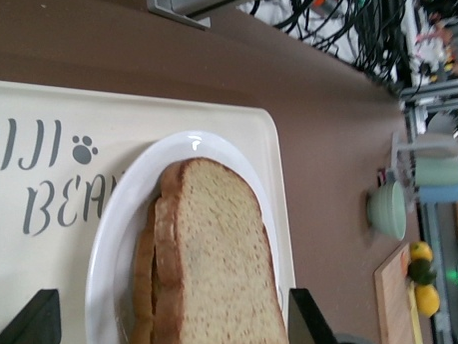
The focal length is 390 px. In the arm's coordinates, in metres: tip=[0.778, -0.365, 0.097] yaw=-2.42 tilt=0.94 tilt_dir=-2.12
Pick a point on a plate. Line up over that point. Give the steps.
Plate: pixel (109, 286)
Spot straight below the gripper: (81, 281)
Error right in the image: about 0.030 m
Error up in the image: about -0.008 m
Image right, in the arm's axes = (cos(yaw), sin(yaw)) = (cos(-2.42), sin(-2.42)) = (-0.751, -0.661)
Image up, in the arm's axes = (-sin(yaw), cos(yaw)) = (0.661, -0.751)
Move = error right * image right + error up * image up = 0.030 * (-0.751, -0.661) + (-0.008) * (0.661, -0.751) = (-0.028, -0.014) m
Target = tip + move = (0.778, -0.365) + (-0.028, -0.014) = (0.750, -0.379) m
Length of the move = sqrt((-0.028)^2 + (-0.014)^2) = 0.031 m
Lined up before the move (within 0.02 m)? 0.031 >= 0.02, so no
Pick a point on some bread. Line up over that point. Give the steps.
Bread: pixel (218, 315)
Spot straight below the gripper: (81, 281)
Error right in the image: about 0.081 m
Error up in the image: about -0.030 m
Image right, in the arm's axes = (cos(yaw), sin(yaw)) = (cos(-2.42), sin(-2.42)) = (-0.751, -0.661)
Image up, in the arm's axes = (-sin(yaw), cos(yaw)) = (0.661, -0.751)
Move = error right * image right + error up * image up = 0.081 * (-0.751, -0.661) + (-0.030) * (0.661, -0.751) = (-0.081, -0.031) m
Target = tip + move = (0.778, -0.365) + (-0.081, -0.031) = (0.697, -0.396) m
Length of the move = sqrt((-0.081)^2 + (-0.031)^2) = 0.087 m
Lined up before the move (within 0.02 m)? 0.087 >= 0.02, so no
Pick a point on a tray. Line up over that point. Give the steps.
Tray: pixel (4, 171)
Spot straight below the gripper: (81, 281)
Error right in the image: about -0.028 m
Error up in the image: about 0.059 m
Image right, in the arm's axes = (cos(yaw), sin(yaw)) = (cos(-2.42), sin(-2.42)) = (-0.751, -0.661)
Image up, in the arm's axes = (-sin(yaw), cos(yaw)) = (0.661, -0.751)
Move = error right * image right + error up * image up = -0.028 * (-0.751, -0.661) + 0.059 * (0.661, -0.751) = (0.060, -0.026) m
Target = tip + move = (0.778, -0.365) + (0.060, -0.026) = (0.838, -0.391) m
Length of the move = sqrt(0.060^2 + (-0.026)^2) = 0.065 m
Lined up before the move (within 0.02 m)? 0.065 >= 0.02, so no
